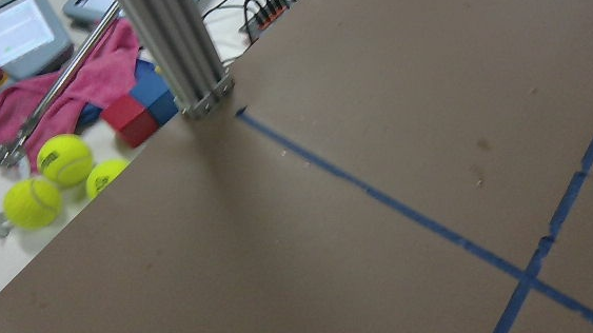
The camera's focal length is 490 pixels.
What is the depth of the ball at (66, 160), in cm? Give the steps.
True size ≈ 6.8 cm
Endpoints: (47, 141), (84, 178)
Apparent size = √((84 − 47)² + (178 − 141)²) = 52 px
Depth = focal length × true size ÷ apparent size = 490 × 6.8 ÷ 52 = 64.1 cm
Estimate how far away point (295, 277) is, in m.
0.452
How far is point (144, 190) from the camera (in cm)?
52.6
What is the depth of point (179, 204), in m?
0.511
